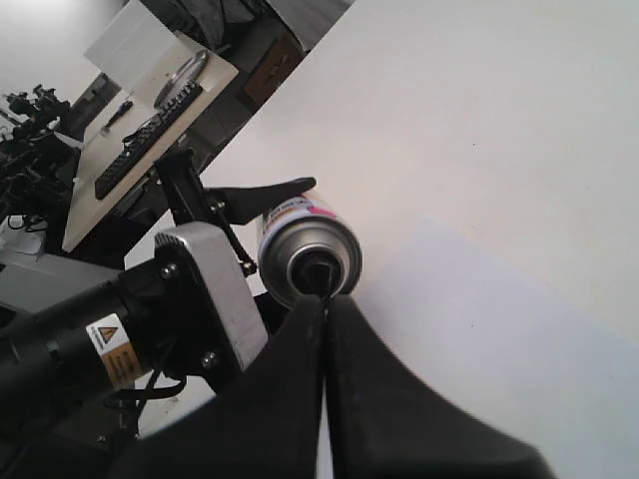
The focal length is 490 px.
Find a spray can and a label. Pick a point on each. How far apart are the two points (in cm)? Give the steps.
Spray can: pixel (310, 253), depth ≈ 26.7 cm
Label: pixel (107, 333), depth ≈ 25.3 cm
Gap across the image ≈ 11.1 cm
Depth gap = 26.7 - 25.3 = 1.4 cm
Straight-line distance = √(gap across the image² + depth gap²) = √(11.1² + 1.4²) = 11.2 cm
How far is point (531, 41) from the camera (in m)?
0.53
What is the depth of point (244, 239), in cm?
69.9
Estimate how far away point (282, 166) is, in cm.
76.4
